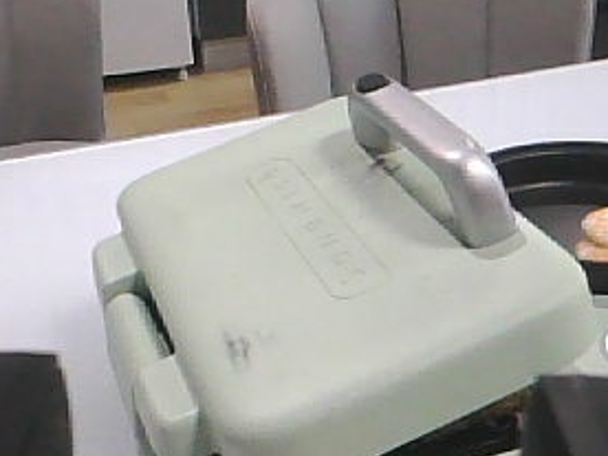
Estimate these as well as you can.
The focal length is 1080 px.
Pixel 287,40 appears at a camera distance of 1.378 metres.
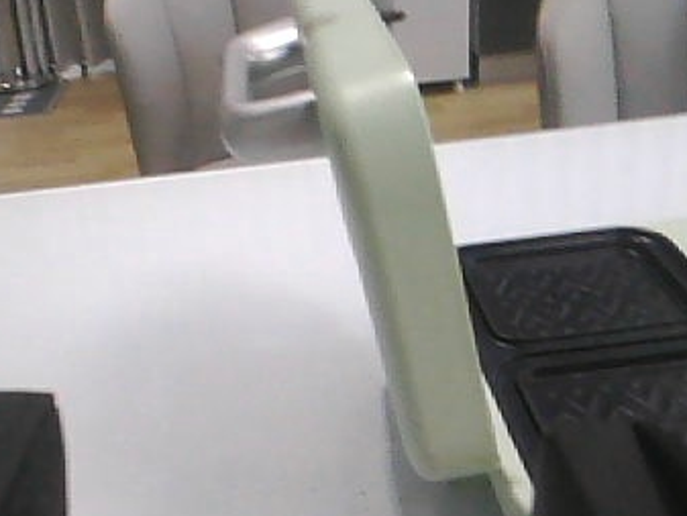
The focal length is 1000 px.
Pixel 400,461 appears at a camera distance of 0.516 metres.
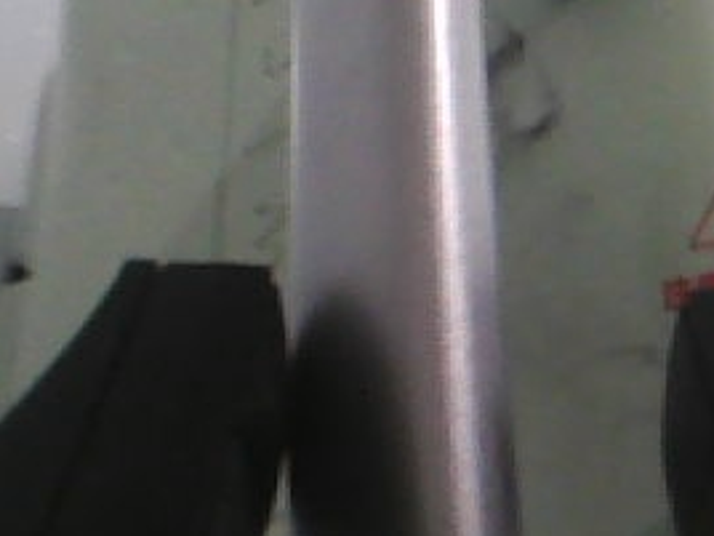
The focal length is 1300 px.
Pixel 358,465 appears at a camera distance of 0.106 metres.
